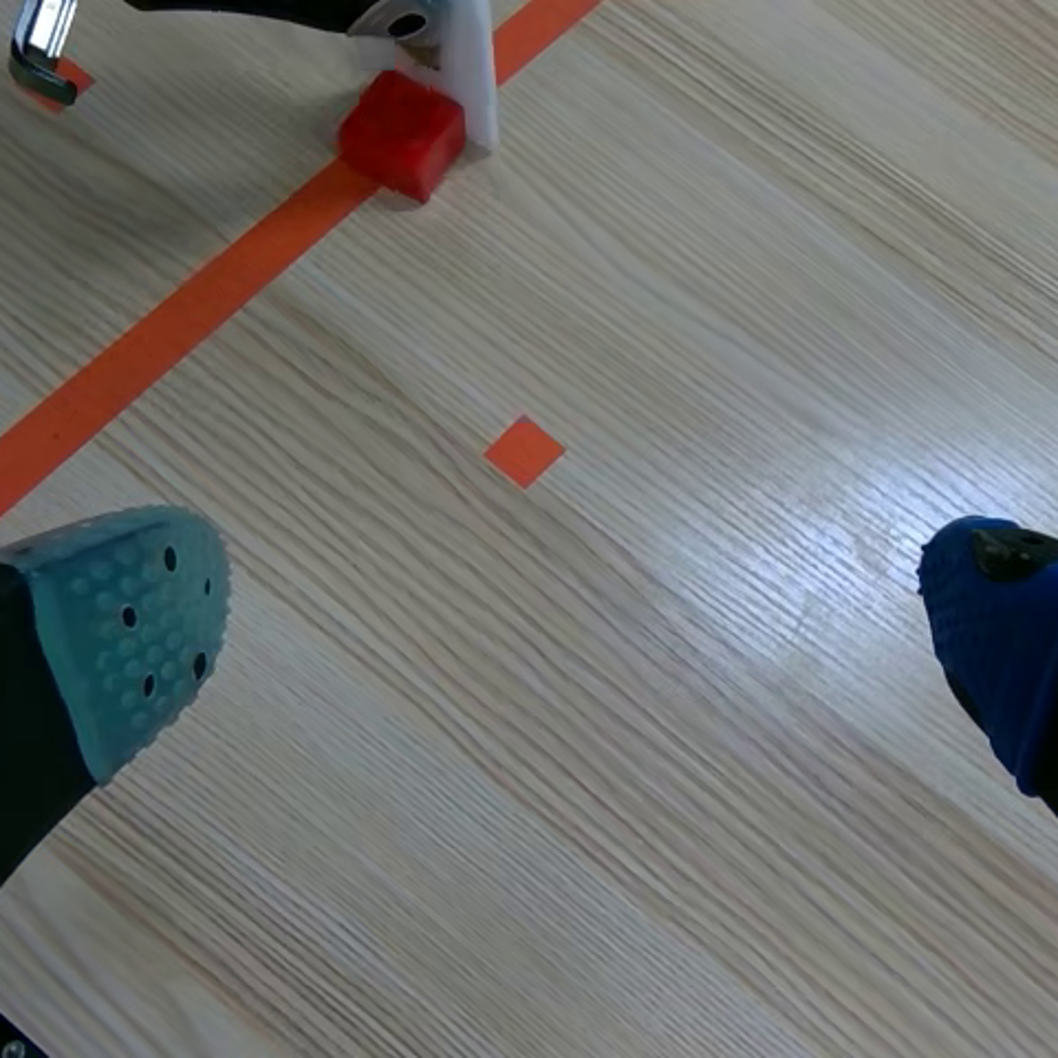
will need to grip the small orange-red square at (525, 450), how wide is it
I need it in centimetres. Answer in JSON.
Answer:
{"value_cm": 2}
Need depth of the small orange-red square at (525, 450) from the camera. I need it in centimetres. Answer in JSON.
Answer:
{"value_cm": 30}
